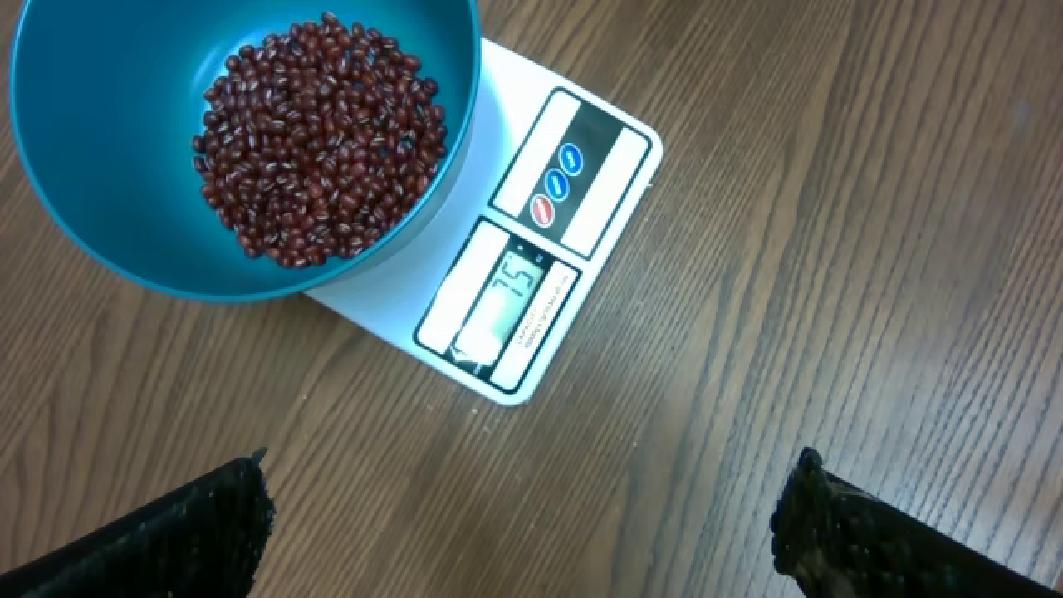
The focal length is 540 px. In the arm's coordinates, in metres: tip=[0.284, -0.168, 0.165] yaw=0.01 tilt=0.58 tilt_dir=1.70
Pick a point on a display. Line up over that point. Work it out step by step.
Display: at (507, 293)
Spot straight below the gripper: (558, 410)
Error right in the picture ≈ -0.023 m
Error up in the picture ≈ 0.055 m
Picture right, in the arm's axes = (cos(yaw), sin(yaw)) = (cos(0.01), sin(0.01)) = (1.000, 0.010)
Picture up, in the arm's axes = (-sin(yaw), cos(yaw)) = (-0.010, 1.000)
Move = error right × picture right + error up × picture up = -0.023 × (1.000, 0.010) + 0.055 × (-0.010, 1.000) = (-0.024, 0.055) m
Target = tip + move = (0.284, -0.168) + (-0.024, 0.055) = (0.260, -0.113) m
Distance to move = √((-0.024)² + 0.055²) = 0.060 m
Lined up before the move (within 0.02 m)? 0.060 ≥ 0.02, so no
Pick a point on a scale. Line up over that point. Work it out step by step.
Scale: at (470, 298)
Spot straight below the gripper: (558, 410)
Error right in the picture ≈ -0.040 m
Error up in the picture ≈ 0.053 m
Picture right, in the arm's axes = (cos(yaw), sin(yaw)) = (cos(0.01), sin(0.01)) = (1.000, 0.010)
Picture up, in the arm's axes = (-sin(yaw), cos(yaw)) = (-0.010, 1.000)
Move = error right × picture right + error up × picture up = -0.040 × (1.000, 0.010) + 0.053 × (-0.010, 1.000) = (-0.041, 0.053) m
Target = tip + move = (0.284, -0.168) + (-0.041, 0.053) = (0.243, -0.115) m
Distance to move = √((-0.041)² + 0.053²) = 0.067 m
Lined up before the move (within 0.02 m)? 0.067 ≥ 0.02, so no
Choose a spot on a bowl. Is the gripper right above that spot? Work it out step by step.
Bowl: at (117, 58)
Spot straight below the gripper: (558, 410)
Error right in the picture ≈ -0.178 m
Error up in the picture ≈ 0.144 m
Picture right, in the arm's axes = (cos(yaw), sin(yaw)) = (cos(0.01), sin(0.01)) = (1.000, 0.010)
Picture up, in the arm's axes = (-sin(yaw), cos(yaw)) = (-0.010, 1.000)
Move = error right × picture right + error up × picture up = -0.178 × (1.000, 0.010) + 0.144 × (-0.010, 1.000) = (-0.179, 0.142) m
Target = tip + move = (0.284, -0.168) + (-0.179, 0.142) = (0.105, -0.026) m
Distance to move = √((-0.179)² + 0.142²) = 0.228 m
Lined up (within 0.02 m)? 0.228 ≥ 0.02, so no
